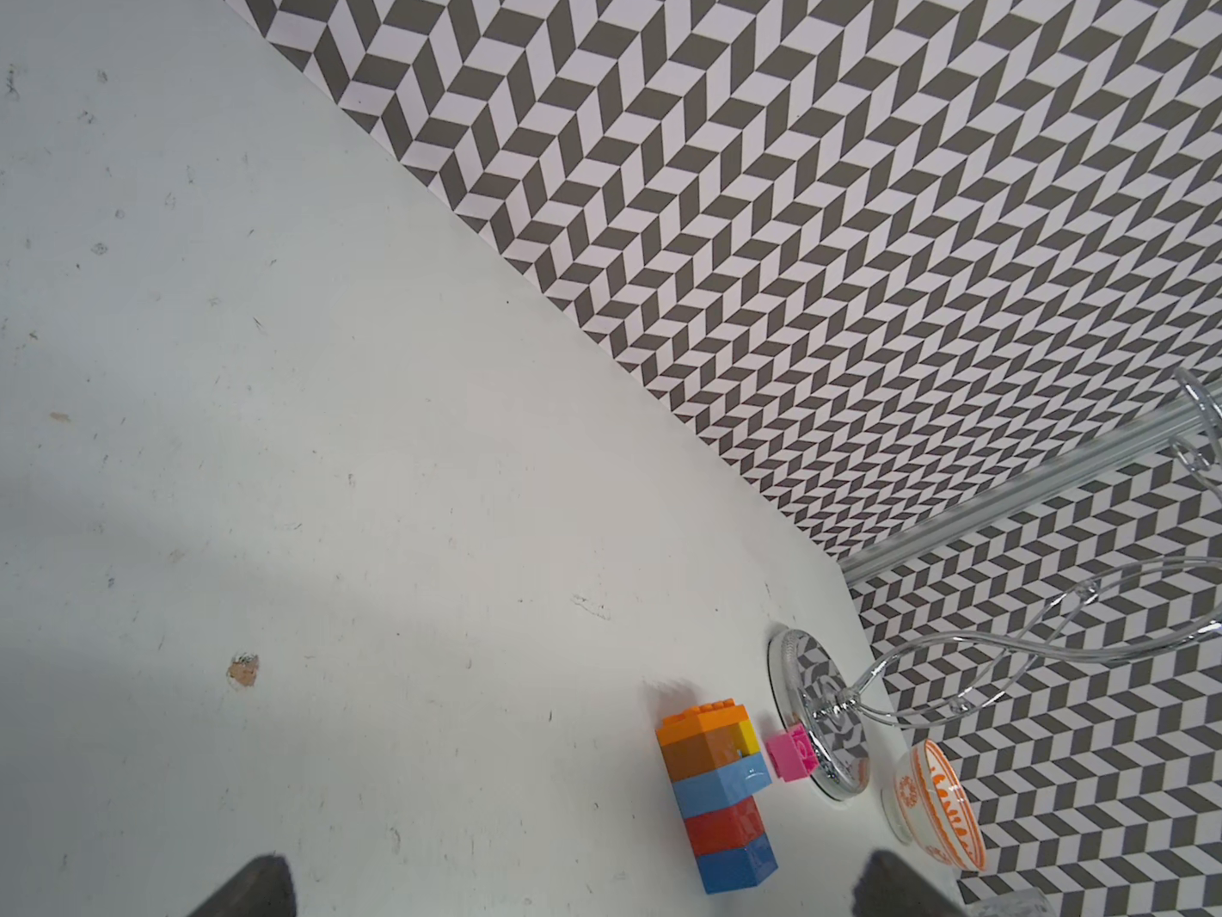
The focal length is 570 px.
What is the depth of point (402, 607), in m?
0.256
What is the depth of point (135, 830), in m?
0.158
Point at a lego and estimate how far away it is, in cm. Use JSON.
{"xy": [738, 869], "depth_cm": 31.8}
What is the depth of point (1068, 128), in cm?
45.9
